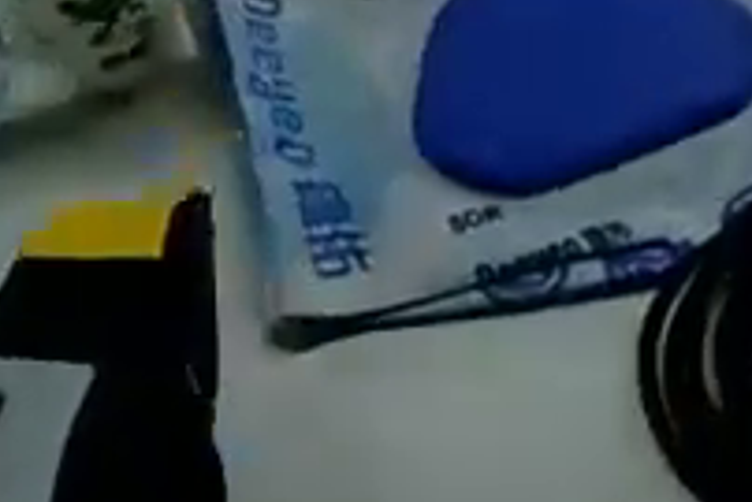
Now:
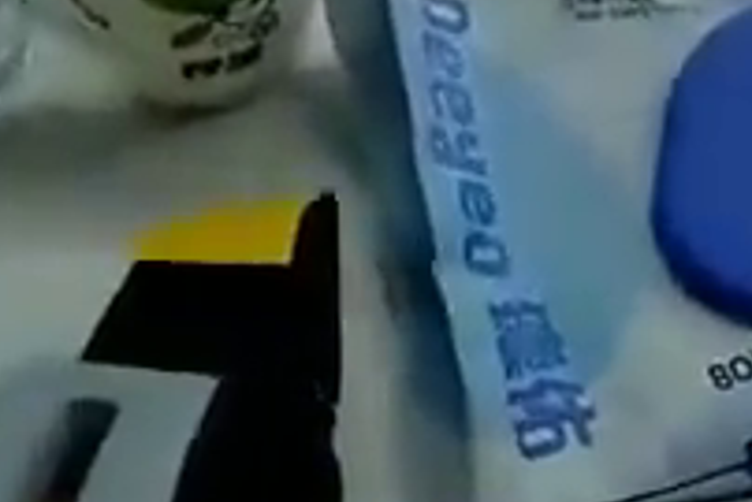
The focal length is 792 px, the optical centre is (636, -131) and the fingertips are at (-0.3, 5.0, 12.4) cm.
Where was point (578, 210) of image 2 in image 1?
[360, 121]
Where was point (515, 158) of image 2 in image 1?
[317, 92]
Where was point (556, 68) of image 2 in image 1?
[345, 31]
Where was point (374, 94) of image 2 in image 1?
[214, 60]
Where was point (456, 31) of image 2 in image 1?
[270, 15]
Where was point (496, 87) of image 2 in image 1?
[302, 48]
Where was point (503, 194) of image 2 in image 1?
[308, 115]
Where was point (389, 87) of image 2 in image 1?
[220, 54]
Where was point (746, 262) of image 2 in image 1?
[485, 150]
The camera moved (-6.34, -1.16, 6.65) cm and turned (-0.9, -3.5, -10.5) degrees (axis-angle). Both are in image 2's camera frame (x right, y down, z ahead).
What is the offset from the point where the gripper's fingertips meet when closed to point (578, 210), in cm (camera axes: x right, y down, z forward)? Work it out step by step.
In image 1: (360, 121)
Lens distortion: too large to triangulate
Depth ≈ 13.5 cm
Right of the camera ≈ -1.1 cm
Down from the camera ≈ 6.2 cm
Offset = (right, down, depth) - fingertips = (-1.1, 6.2, 13.5) - (-0.3, 5.0, 12.4) = (-0.8, 1.2, 1.1) cm
Between the fingers? maybe
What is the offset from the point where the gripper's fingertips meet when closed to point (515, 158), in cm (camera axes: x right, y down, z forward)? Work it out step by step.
In image 1: (317, 92)
Lens distortion: too large to triangulate
Depth ≈ 13.7 cm
Right of the camera ≈ -2.2 cm
Down from the camera ≈ 5.3 cm
Offset = (right, down, depth) - fingertips = (-2.2, 5.3, 13.7) - (-0.3, 5.0, 12.4) = (-1.9, 0.3, 1.3) cm
Between the fingers? maybe
